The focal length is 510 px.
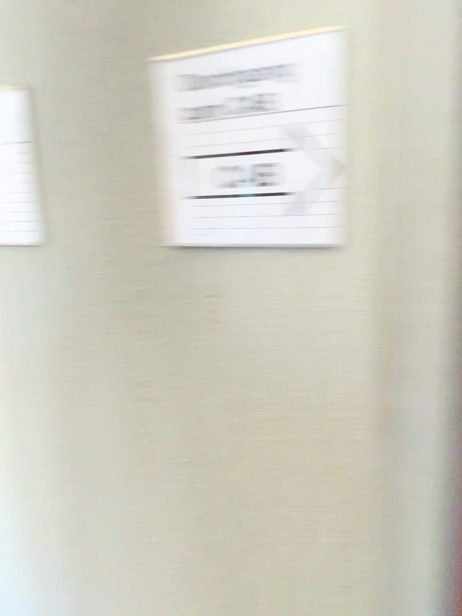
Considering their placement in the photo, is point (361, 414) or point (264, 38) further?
point (361, 414)

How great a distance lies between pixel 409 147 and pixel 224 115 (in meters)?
0.21

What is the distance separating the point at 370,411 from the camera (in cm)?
56

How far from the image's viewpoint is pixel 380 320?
0.54m

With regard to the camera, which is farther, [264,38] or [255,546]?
[255,546]

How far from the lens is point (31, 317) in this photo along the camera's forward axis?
30.6 inches

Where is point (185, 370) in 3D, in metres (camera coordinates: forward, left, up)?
(0.67, 0.06, -0.09)

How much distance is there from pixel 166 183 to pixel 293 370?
0.27 metres

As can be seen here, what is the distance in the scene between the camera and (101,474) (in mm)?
780

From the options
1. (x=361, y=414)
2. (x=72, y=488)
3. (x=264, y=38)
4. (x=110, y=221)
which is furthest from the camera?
(x=72, y=488)

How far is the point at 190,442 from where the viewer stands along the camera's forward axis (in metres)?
0.69

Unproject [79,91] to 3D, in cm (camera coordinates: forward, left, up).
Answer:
(66, 19, 27)

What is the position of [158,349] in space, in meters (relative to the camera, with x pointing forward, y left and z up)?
(0.68, 0.09, -0.06)

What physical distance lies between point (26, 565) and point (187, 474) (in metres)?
0.43

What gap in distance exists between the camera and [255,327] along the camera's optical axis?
615 mm

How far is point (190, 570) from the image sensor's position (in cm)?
74

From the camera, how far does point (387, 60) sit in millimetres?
473

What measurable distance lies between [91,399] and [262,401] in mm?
276

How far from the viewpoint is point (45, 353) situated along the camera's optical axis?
2.56 ft

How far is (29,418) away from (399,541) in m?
0.58

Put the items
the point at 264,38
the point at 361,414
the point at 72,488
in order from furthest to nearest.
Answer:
the point at 72,488 → the point at 361,414 → the point at 264,38

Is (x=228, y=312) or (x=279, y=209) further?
(x=228, y=312)

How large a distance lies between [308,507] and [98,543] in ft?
1.24
